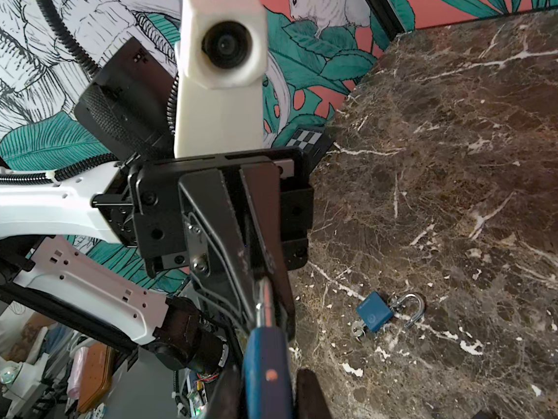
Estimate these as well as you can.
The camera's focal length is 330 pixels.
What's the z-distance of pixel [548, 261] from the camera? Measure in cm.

around 33.7 centimeters

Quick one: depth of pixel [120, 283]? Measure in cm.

around 46.2 centimeters

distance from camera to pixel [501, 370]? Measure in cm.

around 31.6 centimeters

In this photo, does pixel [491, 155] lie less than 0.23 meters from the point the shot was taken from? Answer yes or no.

no

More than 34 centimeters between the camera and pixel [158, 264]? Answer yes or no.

no

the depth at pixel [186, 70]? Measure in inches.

around 5.6 inches

